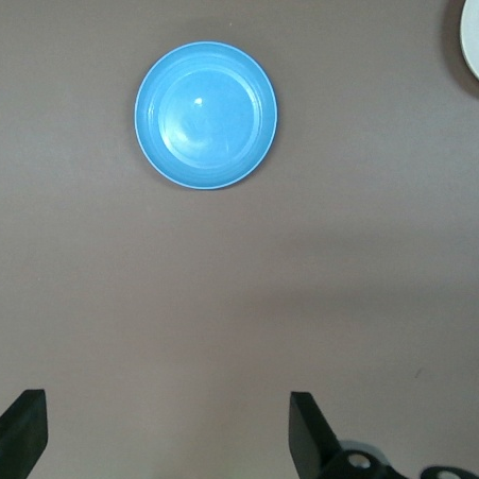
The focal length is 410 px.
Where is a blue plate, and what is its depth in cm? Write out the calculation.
Pixel: (205, 116)
Edges: (206, 41), (206, 188)
Size in the image = 188 − 41 = 147 px
Real size ≈ 19.8 cm
Distance from the camera = focal length × real size / size in the image = 410 × 19.8 / 147 = 55.2 cm
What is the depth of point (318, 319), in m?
0.642
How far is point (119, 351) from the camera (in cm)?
66.4
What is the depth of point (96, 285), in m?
0.646
